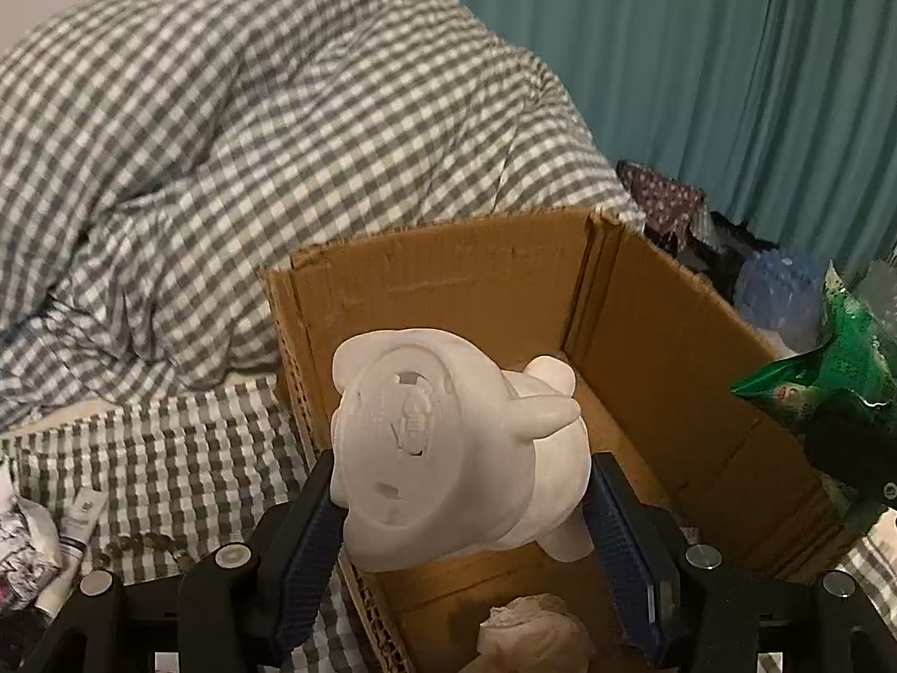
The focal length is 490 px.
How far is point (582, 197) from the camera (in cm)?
43.5
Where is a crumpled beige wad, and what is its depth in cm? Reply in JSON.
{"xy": [526, 669], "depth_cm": 20.0}
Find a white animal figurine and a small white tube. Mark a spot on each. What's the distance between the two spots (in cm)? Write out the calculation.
White animal figurine: at (438, 453), depth: about 7.6 cm
Small white tube: at (75, 533), depth: about 25.4 cm
Gap in the image plane: about 30.8 cm
Depth gap = 25.4 - 7.6 = 17.8 cm
Distance = sqrt(gap in the image plane^2 + depth gap^2) = sqrt(30.8^2 + 17.8^2) = 35.6 cm
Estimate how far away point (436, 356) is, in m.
0.083
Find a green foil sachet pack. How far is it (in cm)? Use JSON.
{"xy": [845, 366], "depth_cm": 11.7}
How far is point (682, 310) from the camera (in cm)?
27.8
